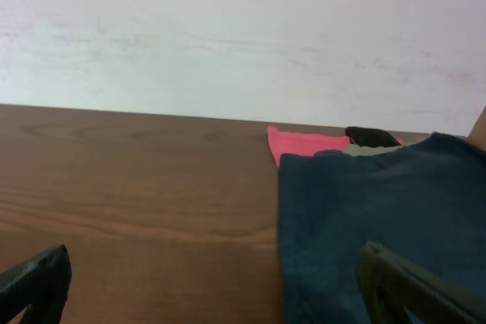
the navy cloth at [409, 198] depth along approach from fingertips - 200 mm.
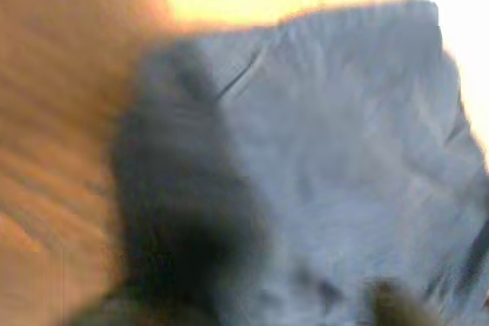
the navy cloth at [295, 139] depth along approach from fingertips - 174 mm.
